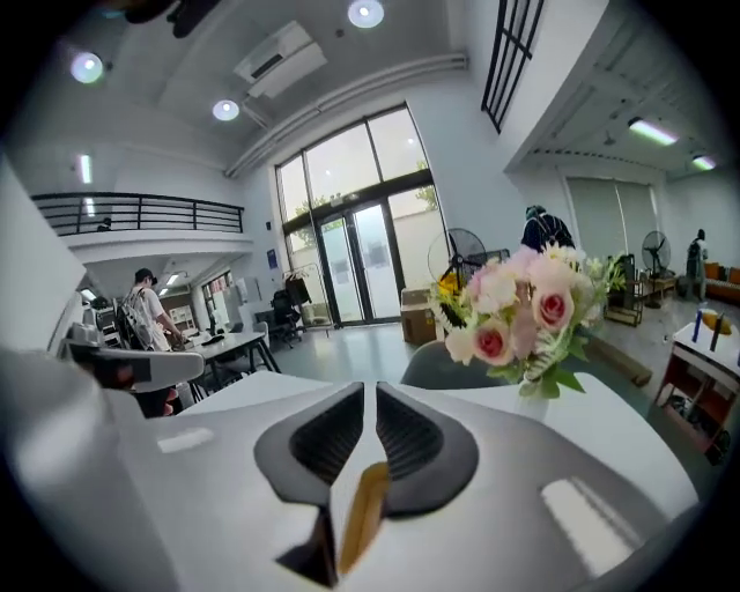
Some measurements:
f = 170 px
- Please tell me the depth of the spot at 430,313 as seen from the camera. A rough figure will do.
- 240 centimeters from the camera.
- Which is closer: the spot at 266,272, the spot at 415,232?
- That's the spot at 415,232.
- Which one's nearer, the spot at 433,320 or the spot at 369,319?
- The spot at 433,320 is in front.
- Work out which of the spot at 421,273 and the spot at 237,209 is closer to the camera.
- The spot at 421,273 is nearer.
- Please determine how far apart the spot at 421,273 and the spot at 237,209 are. A rough figure will do.
- ~515 centimeters
